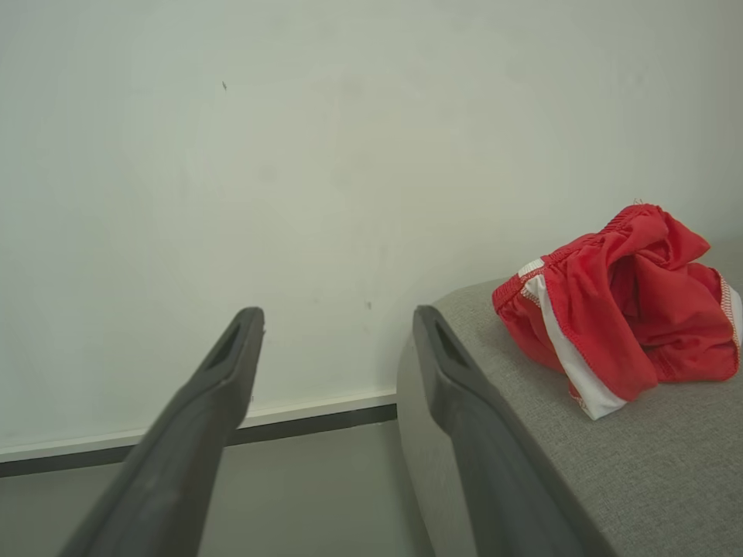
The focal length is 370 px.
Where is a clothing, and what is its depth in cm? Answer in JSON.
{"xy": [618, 312], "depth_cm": 22.3}
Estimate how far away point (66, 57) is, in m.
0.415
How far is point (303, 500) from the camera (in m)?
0.596
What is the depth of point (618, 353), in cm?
22.9
